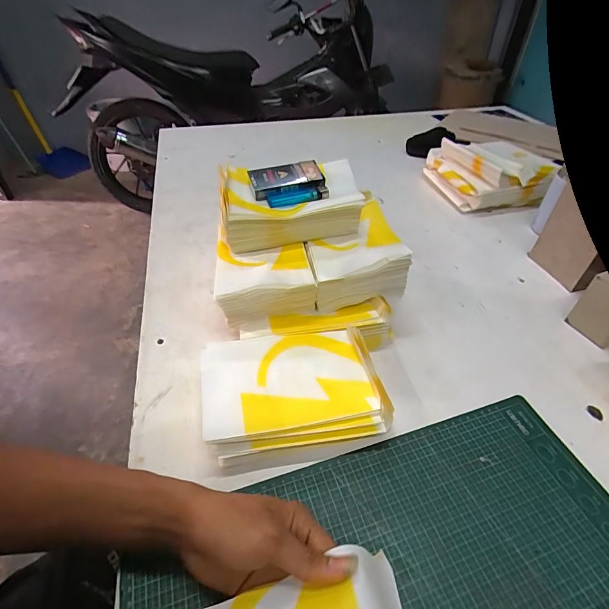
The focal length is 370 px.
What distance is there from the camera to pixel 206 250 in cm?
64.8

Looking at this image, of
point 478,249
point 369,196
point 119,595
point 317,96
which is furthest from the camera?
point 317,96

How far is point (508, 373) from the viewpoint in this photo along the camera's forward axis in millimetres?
471

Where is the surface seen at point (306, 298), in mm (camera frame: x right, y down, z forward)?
(3, -8, 450)

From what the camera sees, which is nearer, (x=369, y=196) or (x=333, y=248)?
(x=333, y=248)

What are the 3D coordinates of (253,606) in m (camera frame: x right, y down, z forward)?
(-0.035, 0.212, 0.257)

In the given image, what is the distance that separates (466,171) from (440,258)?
1.009 feet

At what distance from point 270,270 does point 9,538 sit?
13.31 inches

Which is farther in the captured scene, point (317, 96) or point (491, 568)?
point (317, 96)

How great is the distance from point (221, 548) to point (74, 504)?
129 mm

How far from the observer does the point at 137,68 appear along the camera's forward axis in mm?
1976

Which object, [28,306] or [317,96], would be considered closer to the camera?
[28,306]

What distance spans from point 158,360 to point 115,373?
91.4cm

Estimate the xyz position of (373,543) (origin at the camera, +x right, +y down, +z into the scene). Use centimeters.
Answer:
(6.2, 21.3, 32.6)

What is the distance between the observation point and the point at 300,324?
0.460 meters

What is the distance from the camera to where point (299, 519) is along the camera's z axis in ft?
0.931

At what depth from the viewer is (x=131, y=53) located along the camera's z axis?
198.8cm

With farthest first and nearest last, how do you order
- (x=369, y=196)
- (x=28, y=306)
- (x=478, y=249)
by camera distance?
(x=28, y=306)
(x=478, y=249)
(x=369, y=196)

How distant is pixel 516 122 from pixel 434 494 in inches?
52.33

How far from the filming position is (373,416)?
14.65 inches

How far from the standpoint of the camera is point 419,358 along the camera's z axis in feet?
1.612

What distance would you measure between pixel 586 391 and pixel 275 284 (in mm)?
408

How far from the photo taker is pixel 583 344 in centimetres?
51.6
